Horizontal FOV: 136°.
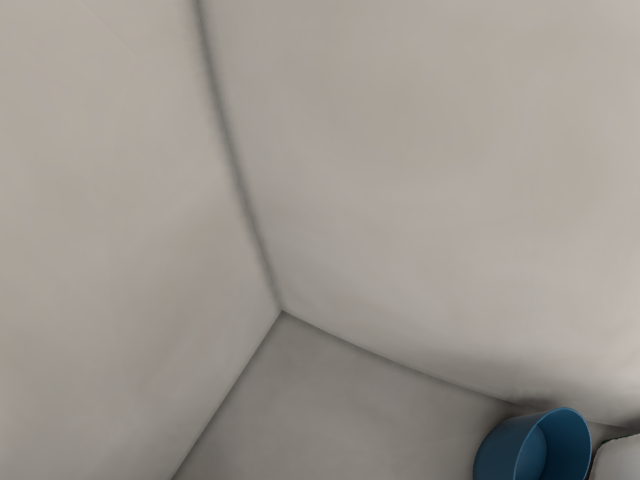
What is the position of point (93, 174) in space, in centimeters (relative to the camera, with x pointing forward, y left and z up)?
(27.0, 30.8, 8.9)

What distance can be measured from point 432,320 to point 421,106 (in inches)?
20.41

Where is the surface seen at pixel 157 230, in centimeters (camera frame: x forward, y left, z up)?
(41.7, 28.6, 1.7)

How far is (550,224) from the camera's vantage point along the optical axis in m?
0.286

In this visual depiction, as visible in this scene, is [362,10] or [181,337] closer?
[362,10]

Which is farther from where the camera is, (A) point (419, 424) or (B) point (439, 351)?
(A) point (419, 424)

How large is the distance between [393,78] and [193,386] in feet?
2.877

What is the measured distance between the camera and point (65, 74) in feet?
0.565

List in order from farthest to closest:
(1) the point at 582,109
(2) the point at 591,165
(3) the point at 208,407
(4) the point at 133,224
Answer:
(3) the point at 208,407 → (4) the point at 133,224 → (2) the point at 591,165 → (1) the point at 582,109

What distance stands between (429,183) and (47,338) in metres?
0.624

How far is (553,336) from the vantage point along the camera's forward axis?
1.395 feet

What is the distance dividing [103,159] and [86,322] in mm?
262

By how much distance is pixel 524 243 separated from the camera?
33.3 centimetres

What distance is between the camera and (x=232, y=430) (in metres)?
0.808

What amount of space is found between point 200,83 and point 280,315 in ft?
3.103

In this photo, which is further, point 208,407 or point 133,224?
point 208,407

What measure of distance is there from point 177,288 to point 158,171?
0.255 metres

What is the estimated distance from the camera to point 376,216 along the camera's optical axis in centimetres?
45.9

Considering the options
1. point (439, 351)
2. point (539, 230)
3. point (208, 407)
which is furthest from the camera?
point (208, 407)

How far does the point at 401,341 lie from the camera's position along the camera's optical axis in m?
0.796

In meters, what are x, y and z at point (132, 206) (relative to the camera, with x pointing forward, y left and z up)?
(0.352, 0.294, 0.052)

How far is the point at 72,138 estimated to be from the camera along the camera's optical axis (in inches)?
8.68

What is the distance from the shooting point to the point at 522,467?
0.592m
